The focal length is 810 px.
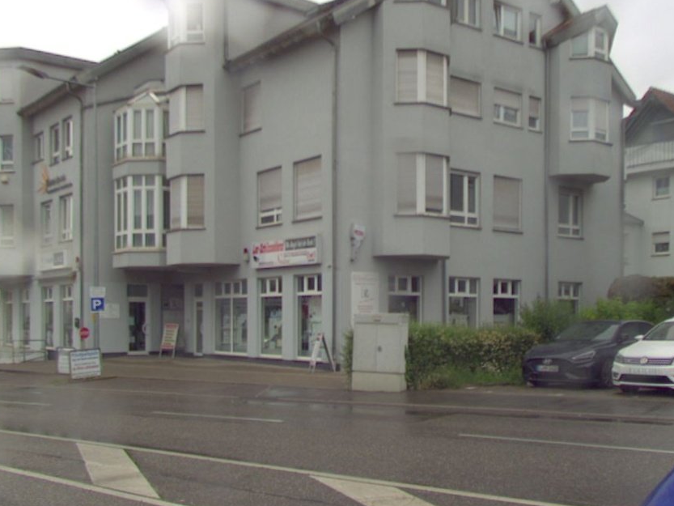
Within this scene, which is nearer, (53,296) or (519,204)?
(519,204)

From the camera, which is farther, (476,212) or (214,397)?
(476,212)

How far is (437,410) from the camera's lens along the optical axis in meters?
13.4

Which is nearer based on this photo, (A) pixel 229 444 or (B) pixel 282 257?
(A) pixel 229 444

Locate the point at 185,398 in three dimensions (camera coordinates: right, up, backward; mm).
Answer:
(-3220, -3016, -16959)

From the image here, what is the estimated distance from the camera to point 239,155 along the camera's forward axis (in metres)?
26.4

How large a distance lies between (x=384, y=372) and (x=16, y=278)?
21.5 m

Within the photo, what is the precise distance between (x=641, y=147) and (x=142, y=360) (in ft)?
86.6

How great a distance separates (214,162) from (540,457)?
19002 mm

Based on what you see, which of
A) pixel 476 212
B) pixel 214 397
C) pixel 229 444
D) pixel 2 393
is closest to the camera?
pixel 229 444

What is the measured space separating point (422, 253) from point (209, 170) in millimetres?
7733

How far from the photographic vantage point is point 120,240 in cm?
2771

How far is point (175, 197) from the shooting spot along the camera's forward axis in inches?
1038

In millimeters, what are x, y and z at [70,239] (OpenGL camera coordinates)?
(-10339, 488, -31339)

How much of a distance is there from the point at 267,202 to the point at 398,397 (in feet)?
35.2

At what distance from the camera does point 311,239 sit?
2271 centimetres

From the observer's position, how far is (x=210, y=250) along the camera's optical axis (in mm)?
25583

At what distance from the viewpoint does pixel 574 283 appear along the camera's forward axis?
28584 millimetres

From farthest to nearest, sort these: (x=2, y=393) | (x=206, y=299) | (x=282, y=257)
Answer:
(x=206, y=299), (x=282, y=257), (x=2, y=393)

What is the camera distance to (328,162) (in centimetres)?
2259

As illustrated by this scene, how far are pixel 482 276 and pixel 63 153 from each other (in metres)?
16.3

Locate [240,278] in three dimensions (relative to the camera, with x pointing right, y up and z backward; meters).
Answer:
(-3.13, -0.80, -26.11)

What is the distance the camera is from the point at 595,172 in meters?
27.3
